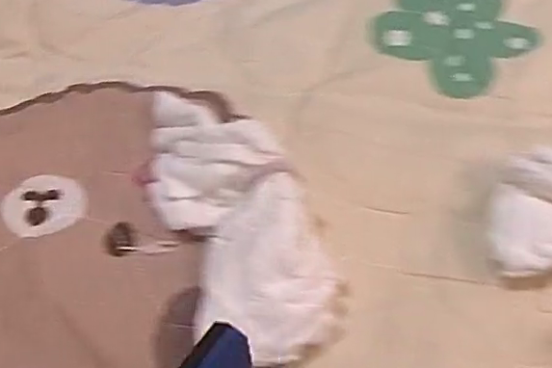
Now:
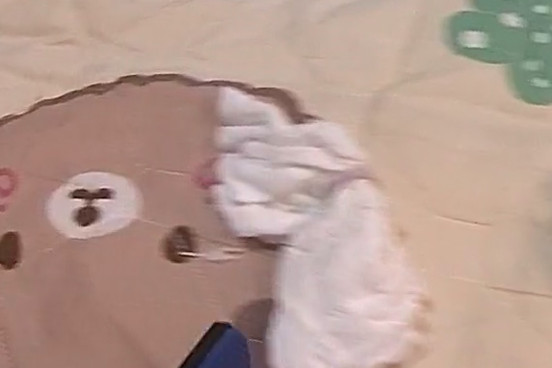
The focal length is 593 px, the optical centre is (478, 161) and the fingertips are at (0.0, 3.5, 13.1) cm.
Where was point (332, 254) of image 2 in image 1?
[252, 242]
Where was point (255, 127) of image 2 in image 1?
[187, 128]
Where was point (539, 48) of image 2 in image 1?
[462, 44]
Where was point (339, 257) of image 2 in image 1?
[258, 245]
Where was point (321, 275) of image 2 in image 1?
[242, 262]
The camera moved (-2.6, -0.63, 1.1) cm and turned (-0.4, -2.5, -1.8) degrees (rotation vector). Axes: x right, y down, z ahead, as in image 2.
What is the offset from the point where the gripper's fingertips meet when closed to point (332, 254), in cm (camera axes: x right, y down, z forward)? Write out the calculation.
Same point in image 1: (252, 242)
Lens distortion: too large to triangulate
Depth by eye ~ 21.1 cm
Right of the camera = (x - centre x) * depth / focal length = (332 - 478) * 21.1 / 593 = -5.2 cm
Down from the camera = (y - centre y) * depth / focal length = (254 - 161) * 21.1 / 593 = 3.3 cm
From the fingertips = (right, down, depth) - fingertips = (-5.2, 3.3, 21.1) - (0.0, 3.5, 13.1) = (-5.2, -0.2, 8.0) cm
Between the fingers? no
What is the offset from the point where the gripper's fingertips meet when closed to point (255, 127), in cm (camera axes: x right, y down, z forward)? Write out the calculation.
Same point in image 1: (187, 128)
Lens distortion: too large to triangulate
Depth by eye ~ 24.2 cm
Right of the camera ~ -9.6 cm
Down from the camera ~ -1.5 cm
From the fingertips = (right, down, depth) - fingertips = (-9.6, -1.5, 24.2) - (0.0, 3.5, 13.1) = (-9.6, -5.0, 11.1) cm
Between the fingers? no
